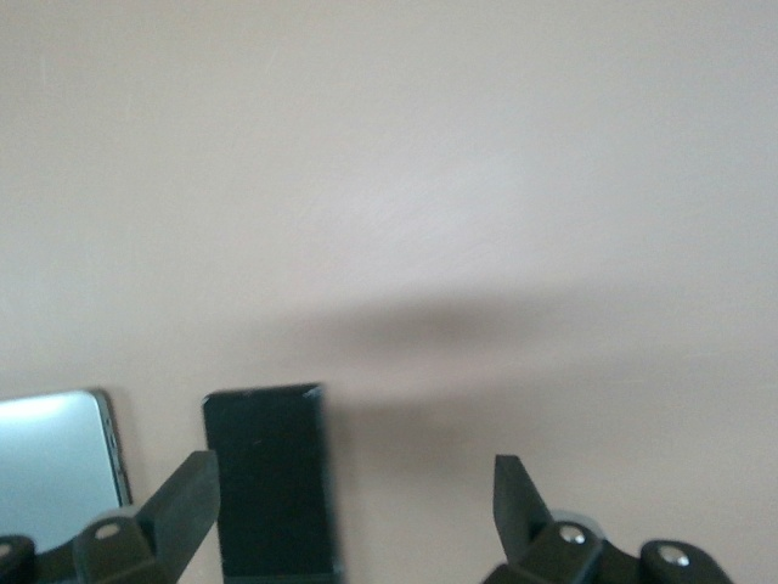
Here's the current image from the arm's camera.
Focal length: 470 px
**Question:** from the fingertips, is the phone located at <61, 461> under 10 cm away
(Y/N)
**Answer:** N

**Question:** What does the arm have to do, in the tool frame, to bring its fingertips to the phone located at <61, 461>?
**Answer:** left 19.1 cm, down 5.7 cm, forward 11.9 cm

